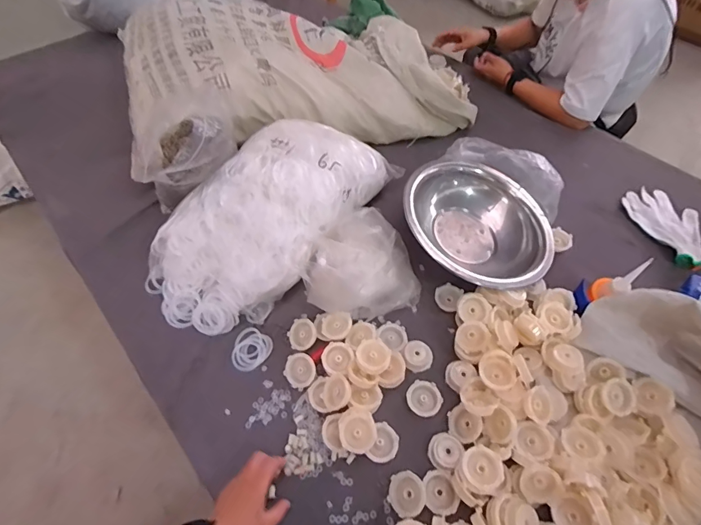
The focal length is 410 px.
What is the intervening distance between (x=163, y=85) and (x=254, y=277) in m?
0.512

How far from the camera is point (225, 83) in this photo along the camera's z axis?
2.929ft

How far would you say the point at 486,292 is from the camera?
74.7 centimetres

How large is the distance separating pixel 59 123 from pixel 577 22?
1.377 meters

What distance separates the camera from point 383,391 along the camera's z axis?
0.681 meters

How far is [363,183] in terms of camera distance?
2.800 feet

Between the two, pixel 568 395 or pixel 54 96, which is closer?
pixel 568 395

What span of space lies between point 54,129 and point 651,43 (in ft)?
5.035

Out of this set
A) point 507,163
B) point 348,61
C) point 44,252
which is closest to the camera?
point 507,163

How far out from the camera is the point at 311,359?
2.312 feet

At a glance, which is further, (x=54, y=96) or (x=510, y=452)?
(x=54, y=96)

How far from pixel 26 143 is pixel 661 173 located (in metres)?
1.591

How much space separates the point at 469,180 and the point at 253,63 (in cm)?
54.7

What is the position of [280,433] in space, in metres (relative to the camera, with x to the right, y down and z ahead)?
(-0.112, 0.272, 0.660)

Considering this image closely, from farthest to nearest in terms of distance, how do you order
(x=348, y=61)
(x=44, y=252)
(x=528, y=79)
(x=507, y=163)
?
(x=44, y=252) > (x=528, y=79) > (x=348, y=61) > (x=507, y=163)

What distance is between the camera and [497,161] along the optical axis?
0.896m

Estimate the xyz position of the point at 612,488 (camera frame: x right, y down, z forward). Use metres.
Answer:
(0.366, 0.315, 0.596)

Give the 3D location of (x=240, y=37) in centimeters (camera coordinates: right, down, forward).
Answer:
(-25.4, -52.1, 91.7)

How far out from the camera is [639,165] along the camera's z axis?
0.991 meters

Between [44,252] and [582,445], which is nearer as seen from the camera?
[582,445]

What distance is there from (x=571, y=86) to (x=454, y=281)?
659mm

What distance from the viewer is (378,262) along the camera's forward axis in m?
0.724

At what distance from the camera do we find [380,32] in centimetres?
100.5
